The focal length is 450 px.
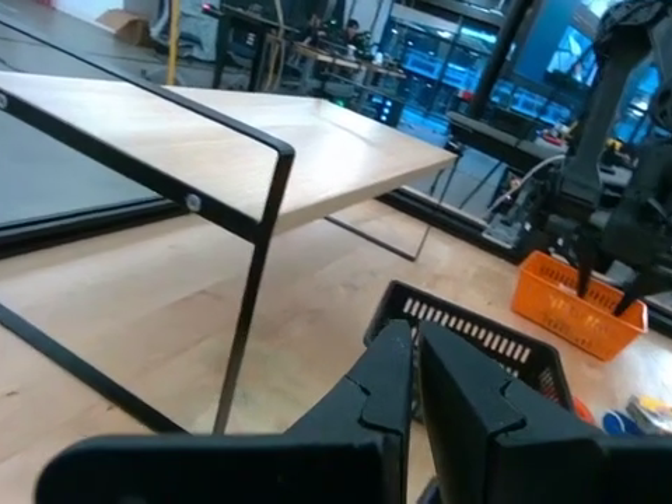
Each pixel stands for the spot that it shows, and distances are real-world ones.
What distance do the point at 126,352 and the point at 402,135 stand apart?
0.374 metres

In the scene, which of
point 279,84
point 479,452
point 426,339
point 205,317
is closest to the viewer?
point 479,452

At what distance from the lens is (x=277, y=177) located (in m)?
0.187

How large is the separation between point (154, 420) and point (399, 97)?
3915 millimetres

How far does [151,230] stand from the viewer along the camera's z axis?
0.468m

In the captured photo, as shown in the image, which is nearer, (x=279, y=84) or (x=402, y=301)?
(x=402, y=301)

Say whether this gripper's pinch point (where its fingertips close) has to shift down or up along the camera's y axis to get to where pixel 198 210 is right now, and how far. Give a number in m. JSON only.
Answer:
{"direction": "up", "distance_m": 0.039}

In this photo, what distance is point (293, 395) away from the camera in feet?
1.047

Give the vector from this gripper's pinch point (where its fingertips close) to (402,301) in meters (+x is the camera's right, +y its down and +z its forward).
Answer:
(0.040, 0.024, 0.287)

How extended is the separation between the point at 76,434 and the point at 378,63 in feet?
12.910

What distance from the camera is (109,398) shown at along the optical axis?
275mm

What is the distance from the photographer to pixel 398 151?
44.1 cm

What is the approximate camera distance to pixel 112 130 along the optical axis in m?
0.240

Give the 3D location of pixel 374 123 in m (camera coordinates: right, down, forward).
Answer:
(0.047, -0.153, 0.542)

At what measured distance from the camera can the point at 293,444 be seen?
1.40 inches

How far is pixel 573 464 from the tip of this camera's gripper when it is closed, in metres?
0.069

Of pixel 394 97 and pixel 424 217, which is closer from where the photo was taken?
pixel 424 217

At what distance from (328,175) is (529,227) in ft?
1.677

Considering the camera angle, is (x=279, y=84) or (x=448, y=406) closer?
(x=448, y=406)

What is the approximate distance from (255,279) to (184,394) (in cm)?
12.9

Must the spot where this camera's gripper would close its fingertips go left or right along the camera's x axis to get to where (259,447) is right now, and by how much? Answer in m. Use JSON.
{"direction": "left", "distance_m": 0.024}

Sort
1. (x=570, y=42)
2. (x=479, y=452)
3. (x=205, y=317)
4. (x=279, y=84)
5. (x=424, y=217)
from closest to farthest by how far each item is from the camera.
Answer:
(x=479, y=452)
(x=205, y=317)
(x=424, y=217)
(x=570, y=42)
(x=279, y=84)

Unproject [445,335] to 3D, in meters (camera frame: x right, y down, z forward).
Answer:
(0.023, 0.017, 0.093)

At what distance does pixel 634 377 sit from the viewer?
48.5 cm

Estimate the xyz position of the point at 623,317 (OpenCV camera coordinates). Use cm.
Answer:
(35.2, 8.0, 52.6)

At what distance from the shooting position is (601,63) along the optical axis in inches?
25.21

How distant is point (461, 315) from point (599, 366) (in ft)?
0.740
